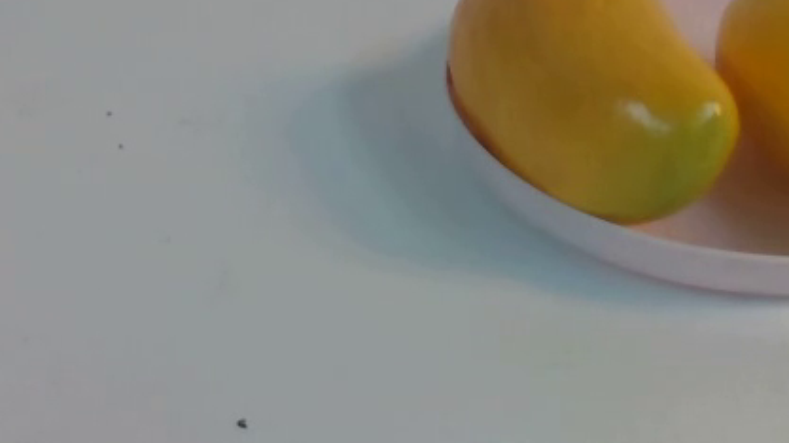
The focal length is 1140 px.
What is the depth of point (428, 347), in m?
0.31
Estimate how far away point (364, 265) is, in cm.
33.1
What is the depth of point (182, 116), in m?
0.39
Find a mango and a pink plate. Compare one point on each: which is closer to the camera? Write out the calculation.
Mango: pixel (578, 82), depth ≈ 30.0 cm
Pink plate: pixel (753, 237), depth ≈ 33.2 cm
Compare the depths: 30.0 < 33.2
Closer to the camera: mango
